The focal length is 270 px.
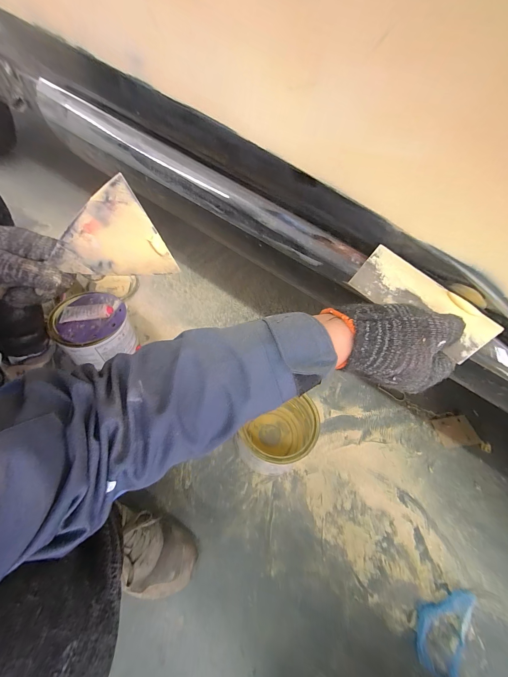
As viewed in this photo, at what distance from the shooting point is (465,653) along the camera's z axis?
0.457 meters

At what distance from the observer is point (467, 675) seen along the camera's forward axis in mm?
453

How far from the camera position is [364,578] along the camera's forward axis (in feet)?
1.637

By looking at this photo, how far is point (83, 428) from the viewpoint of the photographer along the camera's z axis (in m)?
0.176

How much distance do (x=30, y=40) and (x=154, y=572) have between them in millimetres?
887

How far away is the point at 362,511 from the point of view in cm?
56.4

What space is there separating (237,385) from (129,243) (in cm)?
21.1

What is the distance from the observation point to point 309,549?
514 mm

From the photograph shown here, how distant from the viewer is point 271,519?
0.544 metres

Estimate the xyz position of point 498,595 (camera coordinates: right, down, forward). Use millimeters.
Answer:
(456, 480, 501)

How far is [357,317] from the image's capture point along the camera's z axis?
0.210 meters

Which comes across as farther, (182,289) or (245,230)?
(182,289)

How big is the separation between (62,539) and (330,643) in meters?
0.550

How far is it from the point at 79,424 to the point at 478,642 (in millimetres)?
750

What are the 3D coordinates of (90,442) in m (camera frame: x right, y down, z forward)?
(-0.107, 0.068, 0.175)

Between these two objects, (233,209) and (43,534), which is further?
(233,209)

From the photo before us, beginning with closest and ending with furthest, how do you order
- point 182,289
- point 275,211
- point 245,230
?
point 275,211
point 245,230
point 182,289

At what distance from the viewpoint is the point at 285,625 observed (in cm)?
46.3

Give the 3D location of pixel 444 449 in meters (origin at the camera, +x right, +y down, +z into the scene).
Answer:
(0.460, 0.268, 0.648)

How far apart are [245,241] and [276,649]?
2.236 ft

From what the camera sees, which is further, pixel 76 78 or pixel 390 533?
pixel 390 533

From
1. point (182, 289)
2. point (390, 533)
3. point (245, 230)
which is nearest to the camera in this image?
point (245, 230)

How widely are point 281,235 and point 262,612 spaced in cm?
63.3
